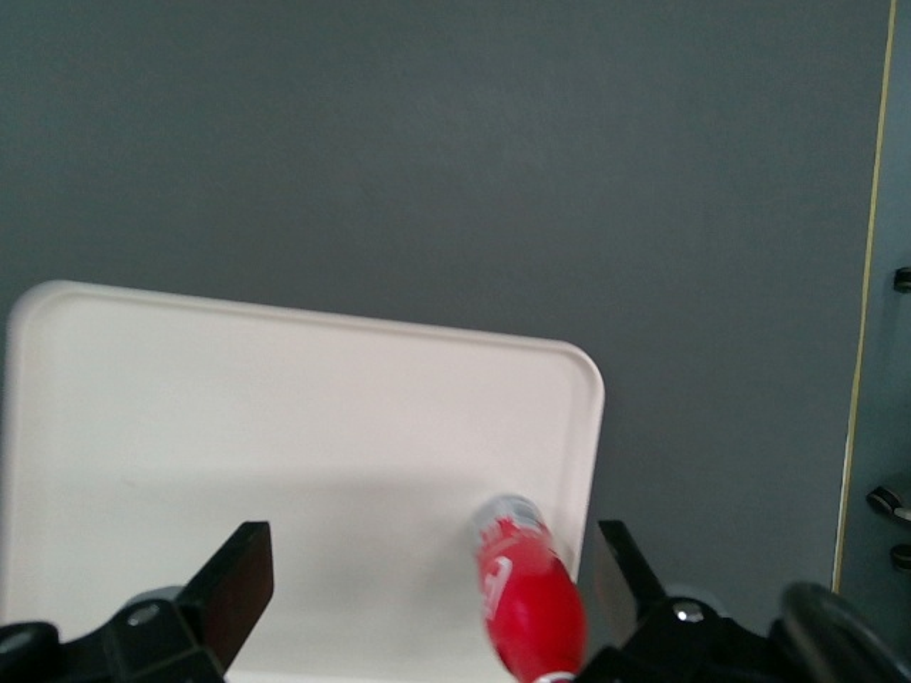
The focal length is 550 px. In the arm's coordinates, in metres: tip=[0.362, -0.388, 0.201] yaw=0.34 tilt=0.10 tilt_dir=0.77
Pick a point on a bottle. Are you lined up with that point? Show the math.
Bottle: at (533, 604)
Going straight down, the gripper lands at: (421, 399)
Error right in the image ≈ 0.048 m
Error up in the image ≈ -0.075 m
Image right, in the arm's axes = (cos(yaw), sin(yaw)) = (cos(0.34), sin(0.34)) = (0.943, 0.333)
Image up, in the arm's axes = (-sin(yaw), cos(yaw)) = (-0.333, 0.943)
Move = error right × image right + error up × image up = 0.048 × (0.943, 0.333) + (-0.075) × (-0.333, 0.943) = (0.070, -0.055) m
New position = tip + move = (0.362, -0.388) + (0.070, -0.055) = (0.432, -0.443) m
Distance to move = √(0.070² + (-0.055)²) = 0.089 m
Lined up (within 0.02 m)? 0.089 ≥ 0.02, so no
